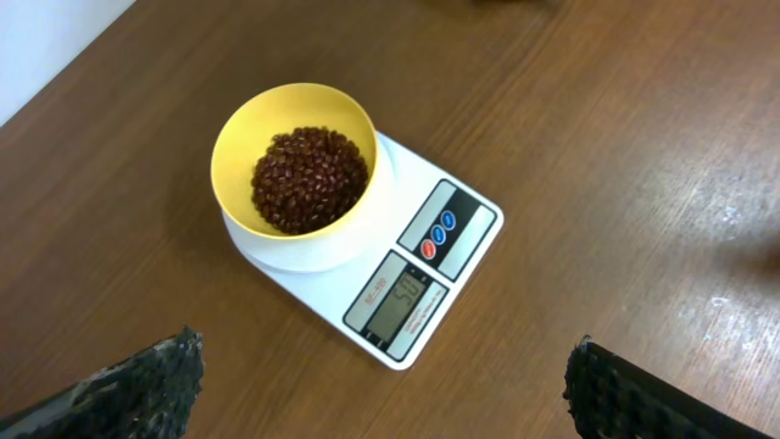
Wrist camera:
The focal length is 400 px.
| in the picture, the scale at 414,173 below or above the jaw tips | above |
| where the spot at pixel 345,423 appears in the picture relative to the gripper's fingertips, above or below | below |
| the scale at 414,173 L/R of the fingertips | right |
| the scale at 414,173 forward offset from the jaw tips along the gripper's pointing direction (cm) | 24.5 |
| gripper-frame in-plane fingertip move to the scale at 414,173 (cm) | 2.1 to the right / 3.9 down |
